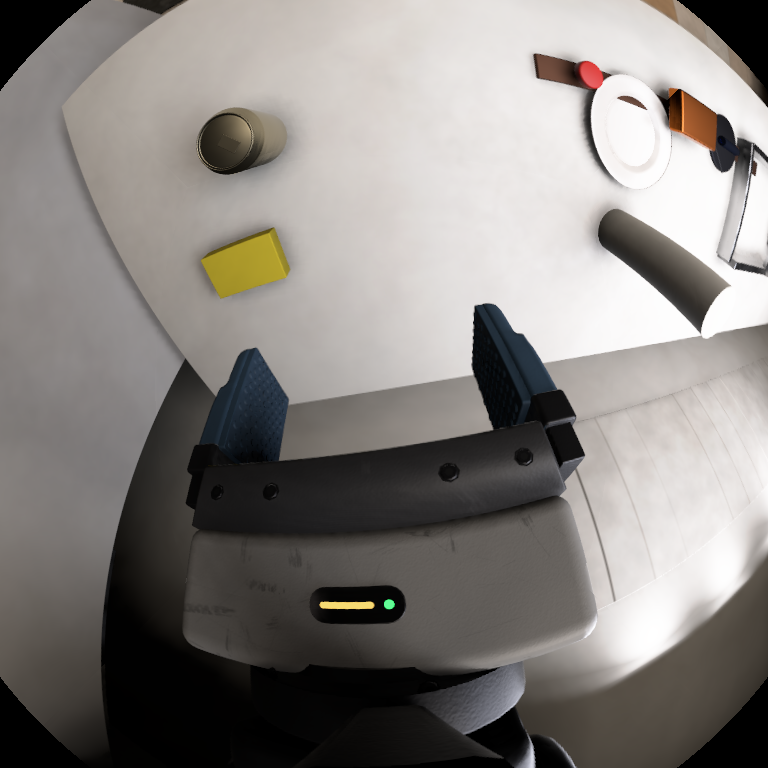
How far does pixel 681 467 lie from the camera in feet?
1.87

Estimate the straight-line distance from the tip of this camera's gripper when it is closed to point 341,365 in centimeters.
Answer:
48.4

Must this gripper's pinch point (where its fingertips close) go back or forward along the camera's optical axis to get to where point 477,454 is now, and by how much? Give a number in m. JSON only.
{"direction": "back", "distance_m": 0.068}

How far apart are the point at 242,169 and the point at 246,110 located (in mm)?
69

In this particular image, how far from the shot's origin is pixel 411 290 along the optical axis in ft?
1.59

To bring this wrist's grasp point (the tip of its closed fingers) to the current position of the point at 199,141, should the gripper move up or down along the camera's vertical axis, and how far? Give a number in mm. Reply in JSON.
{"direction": "up", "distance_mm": 238}

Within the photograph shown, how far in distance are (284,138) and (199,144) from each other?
12.2 centimetres

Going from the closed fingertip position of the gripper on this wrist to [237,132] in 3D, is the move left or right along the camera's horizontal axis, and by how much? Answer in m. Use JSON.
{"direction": "left", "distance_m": 0.139}

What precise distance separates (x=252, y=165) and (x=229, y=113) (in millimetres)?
71

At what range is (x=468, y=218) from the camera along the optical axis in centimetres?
38.9

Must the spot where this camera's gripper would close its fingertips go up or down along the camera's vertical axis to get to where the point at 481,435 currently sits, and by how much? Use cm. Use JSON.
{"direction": "down", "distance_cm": 2.5}

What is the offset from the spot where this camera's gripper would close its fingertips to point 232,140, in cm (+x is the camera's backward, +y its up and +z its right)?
(-6.0, 23.1, -14.5)

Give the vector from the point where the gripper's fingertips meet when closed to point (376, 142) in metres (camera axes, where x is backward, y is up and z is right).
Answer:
(-0.170, 0.316, -0.004)

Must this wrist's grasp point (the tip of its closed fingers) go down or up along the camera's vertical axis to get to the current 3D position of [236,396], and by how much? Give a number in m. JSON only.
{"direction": "down", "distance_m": 0.017}

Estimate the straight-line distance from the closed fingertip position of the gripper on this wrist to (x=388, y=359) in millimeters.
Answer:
473

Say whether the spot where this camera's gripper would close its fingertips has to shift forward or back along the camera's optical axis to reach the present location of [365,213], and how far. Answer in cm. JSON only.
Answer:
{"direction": "forward", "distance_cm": 25.0}

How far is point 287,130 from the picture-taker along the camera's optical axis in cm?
27.3

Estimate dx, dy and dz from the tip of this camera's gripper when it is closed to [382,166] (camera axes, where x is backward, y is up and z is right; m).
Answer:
(-0.197, 0.291, 0.005)

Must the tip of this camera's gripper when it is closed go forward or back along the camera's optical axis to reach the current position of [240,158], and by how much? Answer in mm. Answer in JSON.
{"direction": "forward", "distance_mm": 78}

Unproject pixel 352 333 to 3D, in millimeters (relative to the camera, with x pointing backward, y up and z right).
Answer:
(-547, 96, -60)
